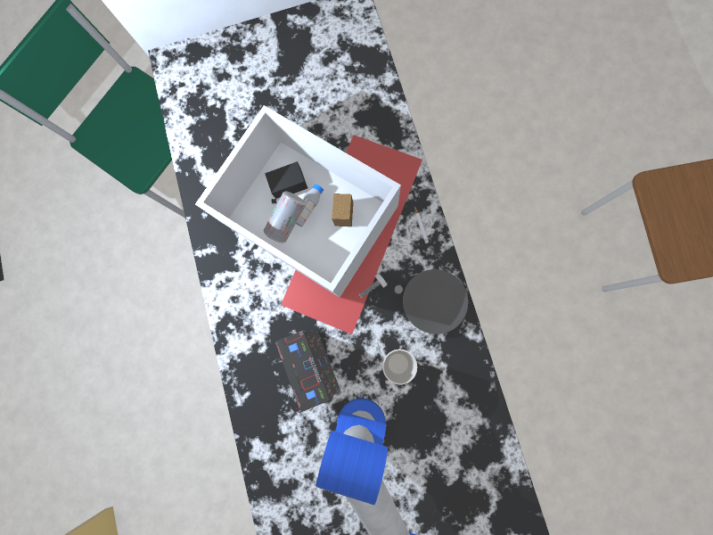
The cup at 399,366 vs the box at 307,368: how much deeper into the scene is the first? 19.5 cm
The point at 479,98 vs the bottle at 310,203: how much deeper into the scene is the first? 105.3 cm
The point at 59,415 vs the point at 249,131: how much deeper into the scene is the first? 102.4 cm
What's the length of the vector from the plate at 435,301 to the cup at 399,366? 19.5 cm
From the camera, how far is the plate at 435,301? 113.3 cm
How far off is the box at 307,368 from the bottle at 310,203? 45.6 cm
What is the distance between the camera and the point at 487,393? 109.4 cm
